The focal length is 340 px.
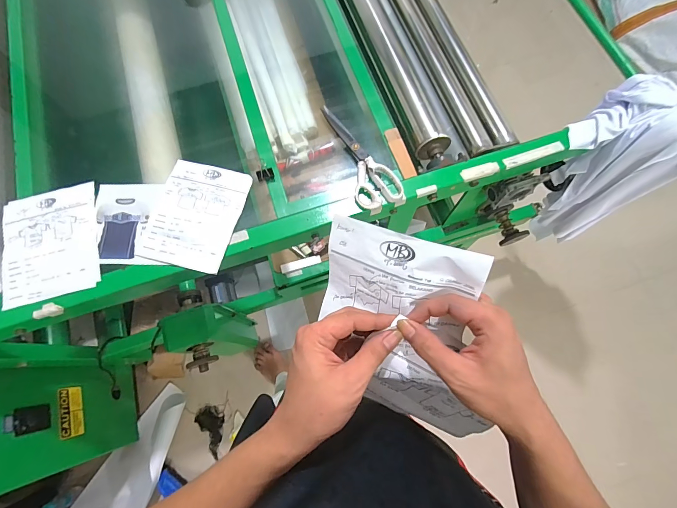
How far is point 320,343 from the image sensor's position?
0.949ft

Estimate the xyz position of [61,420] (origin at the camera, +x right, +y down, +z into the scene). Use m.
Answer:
(-0.738, 0.443, 0.903)

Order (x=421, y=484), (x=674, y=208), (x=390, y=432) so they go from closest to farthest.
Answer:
(x=421, y=484)
(x=390, y=432)
(x=674, y=208)

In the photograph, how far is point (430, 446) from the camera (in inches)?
13.96

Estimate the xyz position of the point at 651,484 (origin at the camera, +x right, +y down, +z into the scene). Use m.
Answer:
(1.174, 0.866, 1.270)

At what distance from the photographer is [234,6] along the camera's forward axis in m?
1.15

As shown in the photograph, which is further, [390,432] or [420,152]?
[420,152]

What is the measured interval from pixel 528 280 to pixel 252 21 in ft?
4.55

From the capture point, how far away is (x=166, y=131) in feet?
3.46

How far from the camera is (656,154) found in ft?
1.99

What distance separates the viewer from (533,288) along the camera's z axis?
4.416 ft

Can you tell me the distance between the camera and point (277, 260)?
95.3 centimetres

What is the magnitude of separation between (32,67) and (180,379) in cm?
107.0

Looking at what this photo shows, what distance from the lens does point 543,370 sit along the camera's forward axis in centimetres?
130.3

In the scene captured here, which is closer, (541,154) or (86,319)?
(541,154)

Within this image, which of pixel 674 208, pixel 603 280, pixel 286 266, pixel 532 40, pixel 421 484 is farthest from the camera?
pixel 532 40

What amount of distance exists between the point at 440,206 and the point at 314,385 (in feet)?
3.13

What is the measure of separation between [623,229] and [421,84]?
1.22 meters

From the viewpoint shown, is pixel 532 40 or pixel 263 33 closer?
pixel 263 33

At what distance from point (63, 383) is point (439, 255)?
1.11m

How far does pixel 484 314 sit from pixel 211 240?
0.49 meters

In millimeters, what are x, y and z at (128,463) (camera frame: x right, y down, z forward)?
(-777, 776, 1254)

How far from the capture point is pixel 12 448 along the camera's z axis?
765 mm
